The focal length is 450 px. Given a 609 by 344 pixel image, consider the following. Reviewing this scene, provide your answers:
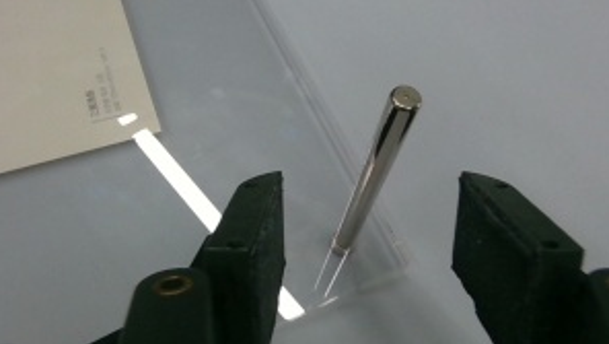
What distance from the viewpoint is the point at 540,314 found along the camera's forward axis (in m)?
0.068

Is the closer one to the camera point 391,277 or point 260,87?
point 391,277

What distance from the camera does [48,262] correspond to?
0.411ft

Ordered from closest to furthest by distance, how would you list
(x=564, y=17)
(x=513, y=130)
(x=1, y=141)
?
(x=1, y=141)
(x=513, y=130)
(x=564, y=17)

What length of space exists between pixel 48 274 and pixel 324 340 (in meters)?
0.076

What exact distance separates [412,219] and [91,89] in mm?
115

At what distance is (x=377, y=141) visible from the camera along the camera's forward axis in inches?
3.50

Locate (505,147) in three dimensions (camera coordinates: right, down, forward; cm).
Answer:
(7.3, -0.9, 15.8)

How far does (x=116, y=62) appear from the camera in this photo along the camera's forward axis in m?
0.161

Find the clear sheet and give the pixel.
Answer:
(175, 188)

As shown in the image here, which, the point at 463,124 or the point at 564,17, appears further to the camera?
the point at 564,17

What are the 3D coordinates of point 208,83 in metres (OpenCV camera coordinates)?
(-0.033, -0.031, 0.160)

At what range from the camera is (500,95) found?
170 millimetres

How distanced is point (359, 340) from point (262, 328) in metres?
0.056

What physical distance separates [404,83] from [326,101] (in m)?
0.032

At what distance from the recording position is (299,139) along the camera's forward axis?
152 mm

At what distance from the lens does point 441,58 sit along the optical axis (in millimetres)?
177

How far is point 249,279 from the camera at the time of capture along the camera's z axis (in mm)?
70
